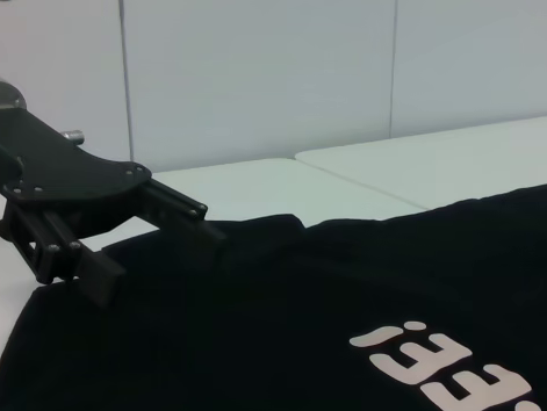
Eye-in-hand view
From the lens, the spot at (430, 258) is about 21.8 inches away.
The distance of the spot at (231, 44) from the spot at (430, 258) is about 16.7 inches.
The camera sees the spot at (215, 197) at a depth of 28.9 inches.
